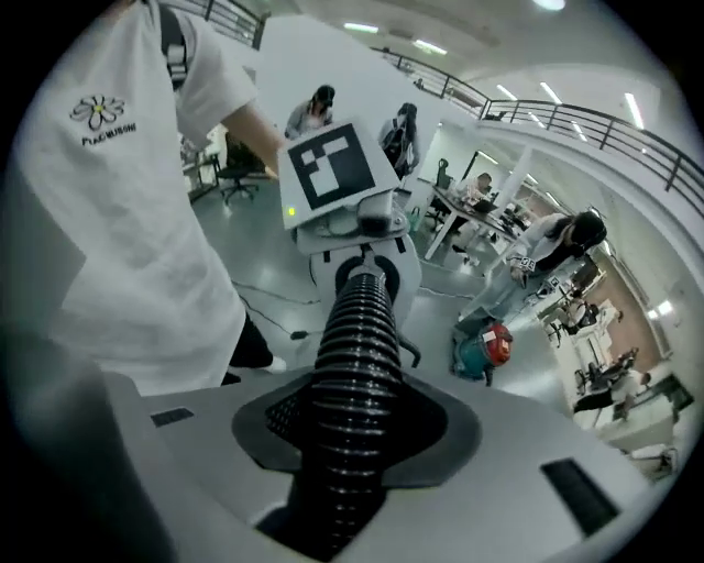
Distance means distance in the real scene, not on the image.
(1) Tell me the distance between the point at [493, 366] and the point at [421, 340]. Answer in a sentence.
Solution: It's about 1.9 feet.
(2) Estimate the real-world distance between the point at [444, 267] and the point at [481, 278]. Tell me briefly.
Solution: Best guess: 2.2 feet.
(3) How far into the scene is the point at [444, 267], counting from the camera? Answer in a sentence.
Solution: It's roughly 6.5 feet from the lens.
